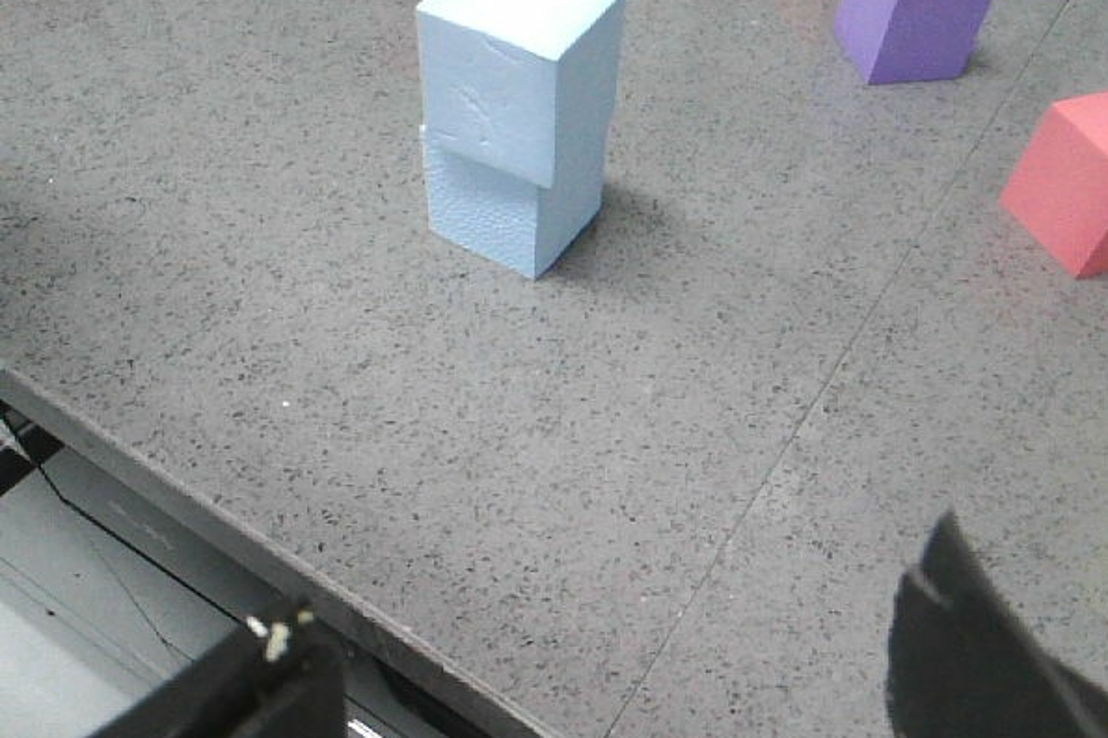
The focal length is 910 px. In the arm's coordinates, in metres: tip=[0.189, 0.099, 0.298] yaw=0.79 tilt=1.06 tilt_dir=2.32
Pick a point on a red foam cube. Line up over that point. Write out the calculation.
Red foam cube: at (1099, 189)
Spot straight below the gripper: below the image
Error right in the image ≈ 0.240 m
Error up in the image ≈ 0.297 m
Image right, in the arm's axes = (cos(yaw), sin(yaw)) = (cos(0.79), sin(0.79)) = (0.704, 0.710)
Image up, in the arm's axes = (-sin(yaw), cos(yaw)) = (-0.710, 0.704)
Move = error right · image right + error up · image up = 0.240 · (0.704, 0.710) + 0.297 · (-0.710, 0.704) = (-0.042, 0.379) m
New position = tip + move = (0.189, 0.099) + (-0.042, 0.379) = (0.147, 0.478) m
Distance to move = √((-0.042)² + 0.379²) = 0.381 m
Lined up to begin with (within 0.02 m)? 0.381 ≥ 0.02, so no
